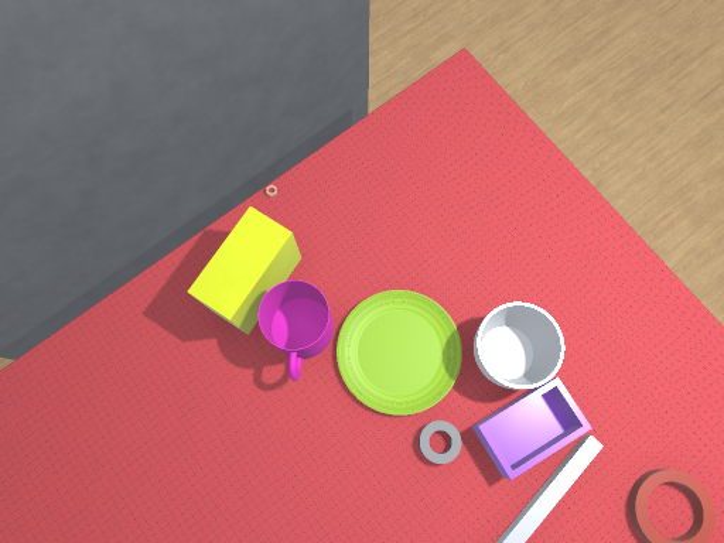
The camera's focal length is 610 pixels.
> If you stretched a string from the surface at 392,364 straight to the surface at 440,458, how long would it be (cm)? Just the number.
14.8
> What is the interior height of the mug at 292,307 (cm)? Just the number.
10.5
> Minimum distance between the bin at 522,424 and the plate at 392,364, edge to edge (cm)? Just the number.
5.7
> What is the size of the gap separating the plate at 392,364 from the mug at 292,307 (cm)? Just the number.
1.0
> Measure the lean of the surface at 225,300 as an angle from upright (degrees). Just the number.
90
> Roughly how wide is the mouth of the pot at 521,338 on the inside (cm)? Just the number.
10.7
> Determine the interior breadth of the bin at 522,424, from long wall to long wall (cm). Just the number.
6.2
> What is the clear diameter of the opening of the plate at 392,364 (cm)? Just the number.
17.7
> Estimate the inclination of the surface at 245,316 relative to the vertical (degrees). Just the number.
0
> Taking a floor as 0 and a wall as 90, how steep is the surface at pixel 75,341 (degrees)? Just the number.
0
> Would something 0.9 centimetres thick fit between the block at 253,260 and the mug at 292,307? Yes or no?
Yes
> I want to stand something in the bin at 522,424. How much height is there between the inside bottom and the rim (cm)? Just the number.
4.3
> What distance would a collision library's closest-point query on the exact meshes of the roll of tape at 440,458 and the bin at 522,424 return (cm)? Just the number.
2.3
